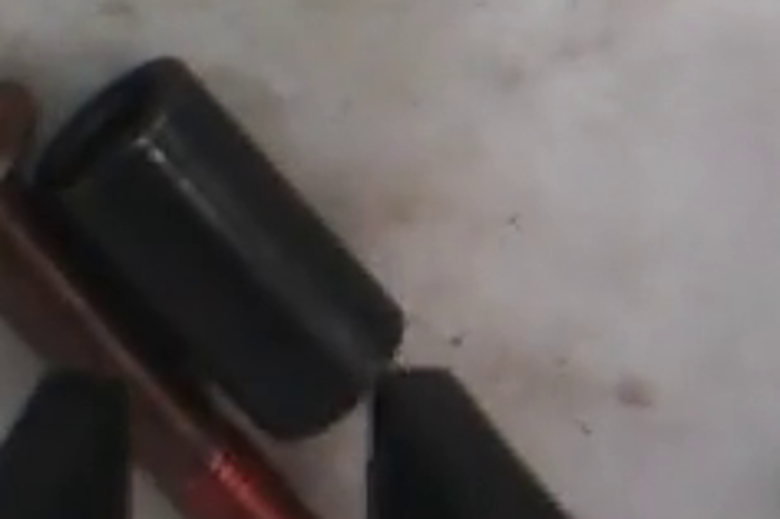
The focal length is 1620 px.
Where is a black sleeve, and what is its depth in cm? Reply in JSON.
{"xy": [209, 246], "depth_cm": 13.9}
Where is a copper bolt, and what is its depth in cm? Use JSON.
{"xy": [57, 302], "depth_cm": 14.2}
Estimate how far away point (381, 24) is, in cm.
15.2
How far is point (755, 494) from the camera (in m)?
0.174
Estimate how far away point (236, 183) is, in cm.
14.0
